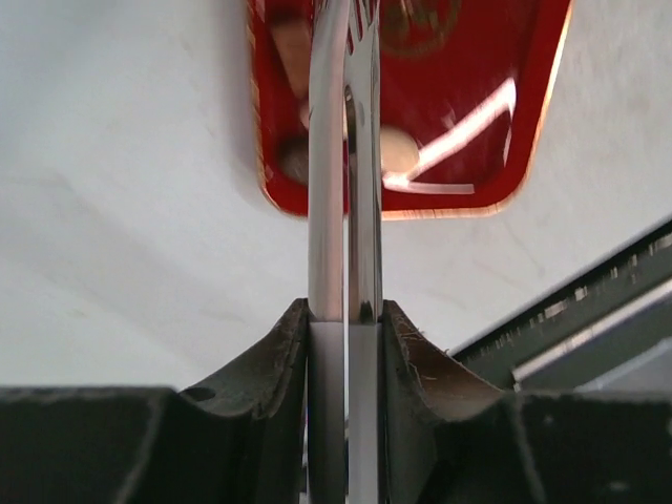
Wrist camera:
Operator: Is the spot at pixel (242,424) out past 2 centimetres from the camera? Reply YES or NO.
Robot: YES
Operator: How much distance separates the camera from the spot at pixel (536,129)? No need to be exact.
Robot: about 27 centimetres
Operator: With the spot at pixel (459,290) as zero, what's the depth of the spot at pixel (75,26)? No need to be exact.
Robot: about -12 centimetres
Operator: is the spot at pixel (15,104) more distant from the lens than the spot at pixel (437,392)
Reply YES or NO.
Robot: YES
